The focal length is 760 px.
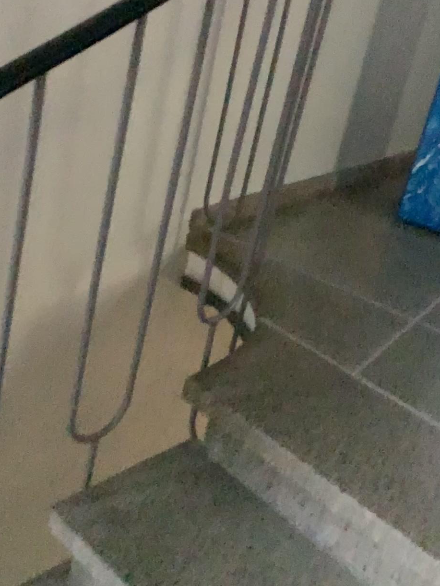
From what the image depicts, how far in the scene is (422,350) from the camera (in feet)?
6.17

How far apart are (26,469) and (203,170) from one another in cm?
94

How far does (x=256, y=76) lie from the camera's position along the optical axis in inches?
84.5

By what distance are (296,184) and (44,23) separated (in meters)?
1.44

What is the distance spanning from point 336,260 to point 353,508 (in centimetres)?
106

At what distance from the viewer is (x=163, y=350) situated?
2460mm

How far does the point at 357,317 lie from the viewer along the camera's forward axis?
6.40 ft

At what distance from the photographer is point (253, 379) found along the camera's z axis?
1600mm

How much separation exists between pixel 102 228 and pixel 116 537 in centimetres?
53

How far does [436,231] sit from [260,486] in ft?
4.97

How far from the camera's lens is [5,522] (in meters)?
2.08

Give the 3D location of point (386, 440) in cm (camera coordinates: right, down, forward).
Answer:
(32, 28, 148)

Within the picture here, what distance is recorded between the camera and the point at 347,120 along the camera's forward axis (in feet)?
9.37

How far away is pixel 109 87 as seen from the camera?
1.71 metres

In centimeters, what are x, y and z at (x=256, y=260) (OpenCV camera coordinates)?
(9, -8, 180)

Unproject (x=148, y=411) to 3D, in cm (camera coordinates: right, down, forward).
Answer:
(-23, 39, 252)

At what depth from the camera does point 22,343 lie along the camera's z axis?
186 centimetres

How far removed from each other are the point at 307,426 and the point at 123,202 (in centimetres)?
85
